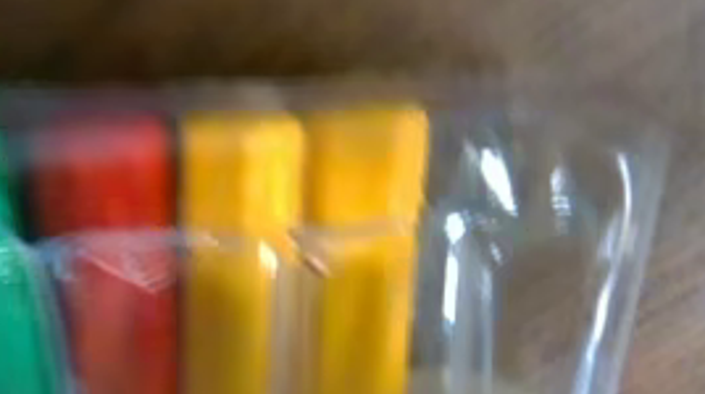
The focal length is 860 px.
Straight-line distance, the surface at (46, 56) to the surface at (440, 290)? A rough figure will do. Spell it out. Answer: two inches
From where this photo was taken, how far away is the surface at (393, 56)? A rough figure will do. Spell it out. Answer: four inches
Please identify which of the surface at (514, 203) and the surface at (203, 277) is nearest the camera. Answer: the surface at (203, 277)
